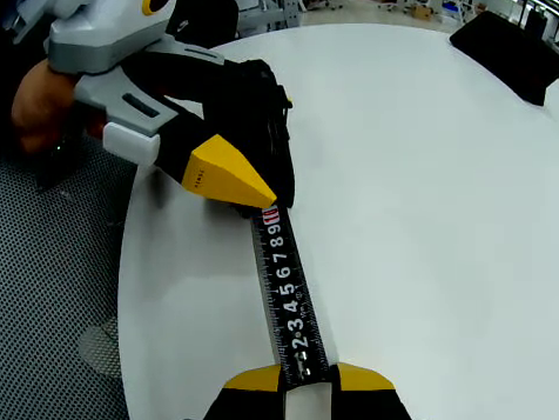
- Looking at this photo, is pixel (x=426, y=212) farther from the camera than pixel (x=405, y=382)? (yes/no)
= yes
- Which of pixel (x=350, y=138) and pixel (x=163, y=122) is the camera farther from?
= pixel (x=350, y=138)
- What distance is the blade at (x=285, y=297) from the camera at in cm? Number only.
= 11.9
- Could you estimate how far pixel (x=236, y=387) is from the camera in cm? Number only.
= 7.6
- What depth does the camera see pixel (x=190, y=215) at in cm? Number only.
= 18.6
